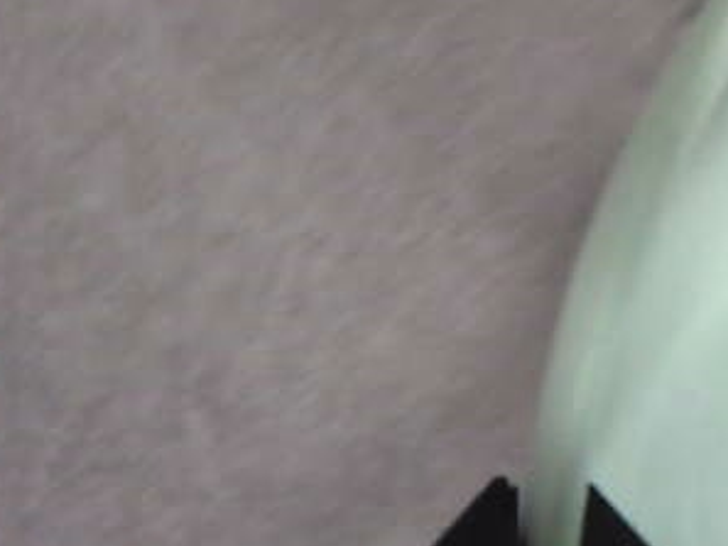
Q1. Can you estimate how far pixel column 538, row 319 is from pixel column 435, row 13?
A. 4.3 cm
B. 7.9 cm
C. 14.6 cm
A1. B.

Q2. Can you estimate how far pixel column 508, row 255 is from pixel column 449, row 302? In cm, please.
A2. 1.8 cm

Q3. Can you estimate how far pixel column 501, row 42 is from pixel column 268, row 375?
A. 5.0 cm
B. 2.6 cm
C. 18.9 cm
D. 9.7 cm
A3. D.

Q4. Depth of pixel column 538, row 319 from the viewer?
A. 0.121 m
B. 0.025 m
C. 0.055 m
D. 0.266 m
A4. D.

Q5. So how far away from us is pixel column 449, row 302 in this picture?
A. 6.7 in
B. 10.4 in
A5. B.

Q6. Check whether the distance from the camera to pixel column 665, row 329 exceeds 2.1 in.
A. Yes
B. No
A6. A.

